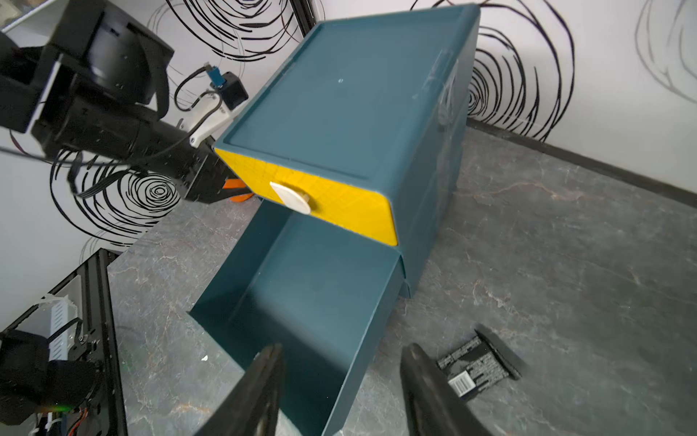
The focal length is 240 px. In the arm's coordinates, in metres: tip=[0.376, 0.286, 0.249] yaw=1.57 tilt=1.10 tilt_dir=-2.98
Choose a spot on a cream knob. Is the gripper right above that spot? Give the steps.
Cream knob: pixel (291, 197)
Where the gripper would land: (405, 386)
Error right in the picture ≈ -0.060 m
Error up in the picture ≈ 0.120 m
Picture right, in the arm's axes = (cos(yaw), sin(yaw)) = (cos(1.57), sin(1.57)) = (0.001, 1.000)
Picture up, in the arm's axes = (-sin(yaw), cos(yaw)) = (-1.000, 0.001)
Move = error right × picture right + error up × picture up = -0.060 × (0.001, 1.000) + 0.120 × (-1.000, 0.001) = (-0.120, -0.060) m
New position = tip + move = (0.376, 0.286) + (-0.120, -0.060) = (0.256, 0.226) m
Length of the move = √((-0.120)² + (-0.060)²) = 0.134 m
Lined up (within 0.02 m)? 0.134 ≥ 0.02, so no
